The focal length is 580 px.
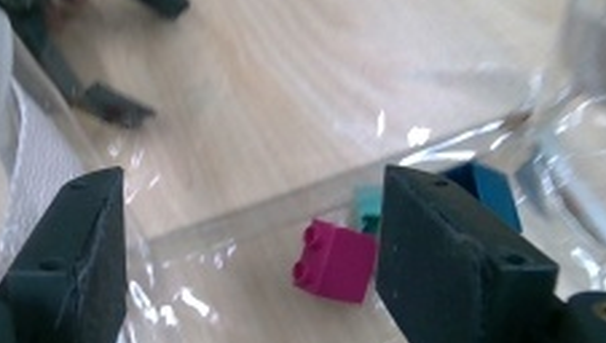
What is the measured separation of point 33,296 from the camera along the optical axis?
6.6cm

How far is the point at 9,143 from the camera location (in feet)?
0.477

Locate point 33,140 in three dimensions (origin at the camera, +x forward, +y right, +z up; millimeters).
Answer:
(148, -73, 8)

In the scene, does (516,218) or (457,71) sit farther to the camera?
(457,71)

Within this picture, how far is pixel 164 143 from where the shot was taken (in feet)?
1.068

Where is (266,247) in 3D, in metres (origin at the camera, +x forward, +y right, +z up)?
(0.302, -0.019, -0.039)

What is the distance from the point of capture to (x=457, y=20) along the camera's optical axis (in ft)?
1.190

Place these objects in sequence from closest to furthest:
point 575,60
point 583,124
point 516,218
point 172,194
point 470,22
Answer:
point 575,60 < point 516,218 < point 172,194 < point 583,124 < point 470,22

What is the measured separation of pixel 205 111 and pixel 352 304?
0.135 m

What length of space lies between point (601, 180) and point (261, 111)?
6.98 inches

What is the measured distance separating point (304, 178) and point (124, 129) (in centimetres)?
10.8

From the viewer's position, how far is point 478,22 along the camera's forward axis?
361 millimetres

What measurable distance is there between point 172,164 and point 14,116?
17.2 cm

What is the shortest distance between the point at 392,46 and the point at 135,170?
0.166 m

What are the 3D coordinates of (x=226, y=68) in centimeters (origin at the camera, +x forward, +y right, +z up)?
(34.7, -4.6, 6.2)

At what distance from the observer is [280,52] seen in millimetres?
352

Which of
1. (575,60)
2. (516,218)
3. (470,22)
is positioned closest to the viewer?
(575,60)

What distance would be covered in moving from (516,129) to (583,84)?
0.526 feet

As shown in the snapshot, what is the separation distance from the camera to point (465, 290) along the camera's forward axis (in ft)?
0.267

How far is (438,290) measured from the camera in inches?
3.48

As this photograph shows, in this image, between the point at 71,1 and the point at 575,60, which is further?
the point at 71,1

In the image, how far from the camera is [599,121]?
336mm

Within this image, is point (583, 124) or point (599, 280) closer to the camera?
point (599, 280)
